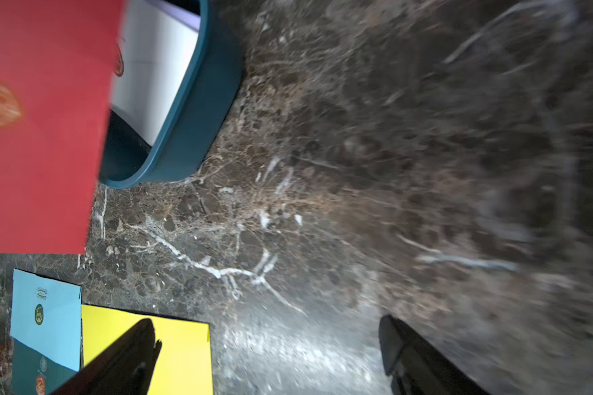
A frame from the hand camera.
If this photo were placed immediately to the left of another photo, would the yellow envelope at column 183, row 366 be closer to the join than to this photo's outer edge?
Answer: No
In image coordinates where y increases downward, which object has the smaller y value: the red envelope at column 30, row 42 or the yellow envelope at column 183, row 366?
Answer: The red envelope
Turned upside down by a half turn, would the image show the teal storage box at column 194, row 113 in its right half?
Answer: Yes
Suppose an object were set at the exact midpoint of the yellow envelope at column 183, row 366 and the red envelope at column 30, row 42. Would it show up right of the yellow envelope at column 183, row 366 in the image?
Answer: No
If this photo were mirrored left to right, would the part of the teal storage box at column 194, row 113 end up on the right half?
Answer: Yes
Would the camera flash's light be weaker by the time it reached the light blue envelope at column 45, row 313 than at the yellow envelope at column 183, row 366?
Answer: Yes
